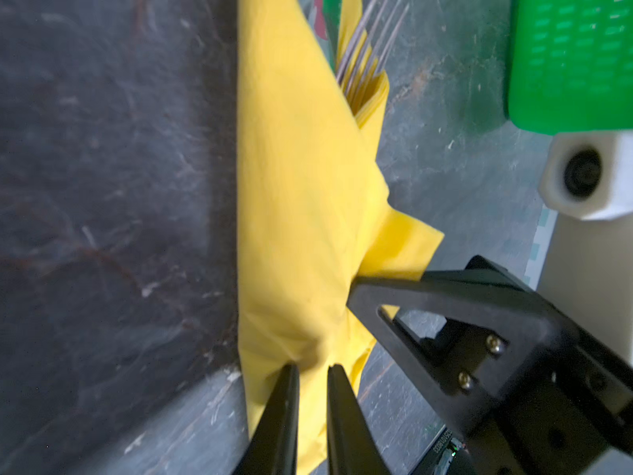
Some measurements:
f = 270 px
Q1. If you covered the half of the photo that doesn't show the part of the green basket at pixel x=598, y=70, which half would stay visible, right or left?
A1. Right

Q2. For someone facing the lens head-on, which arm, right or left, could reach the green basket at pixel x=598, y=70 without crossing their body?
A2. Left

